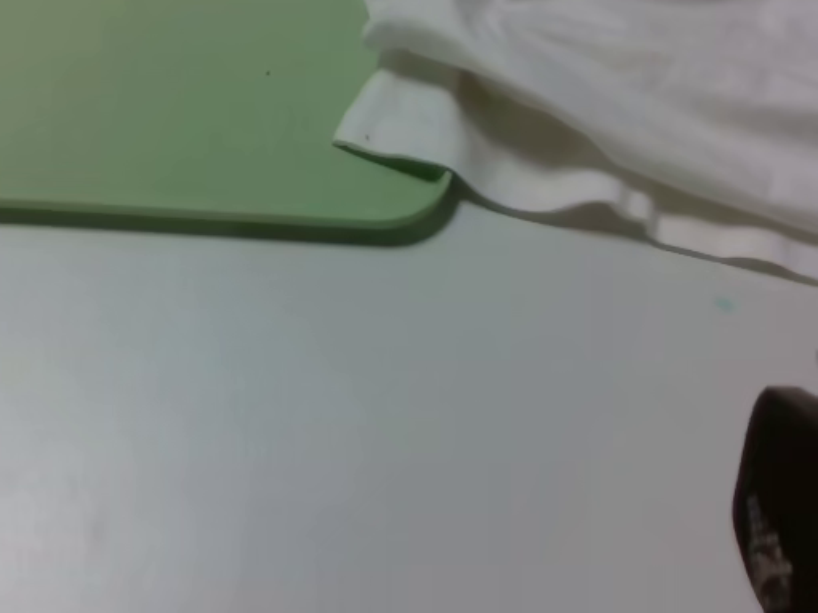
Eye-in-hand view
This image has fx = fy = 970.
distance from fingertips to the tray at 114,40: 36.1 cm
